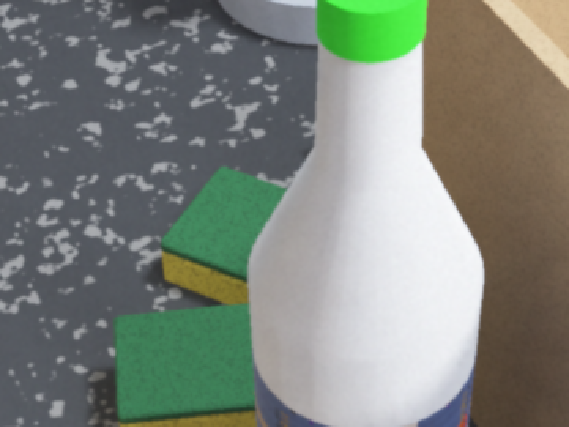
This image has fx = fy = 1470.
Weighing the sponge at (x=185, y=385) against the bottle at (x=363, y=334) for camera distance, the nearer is the bottle.
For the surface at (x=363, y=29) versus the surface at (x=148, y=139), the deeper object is the surface at (x=148, y=139).
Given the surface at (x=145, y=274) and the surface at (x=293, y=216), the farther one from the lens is the surface at (x=145, y=274).
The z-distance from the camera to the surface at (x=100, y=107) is eighty-two centimetres.
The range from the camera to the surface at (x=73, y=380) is sixty-eight centimetres.
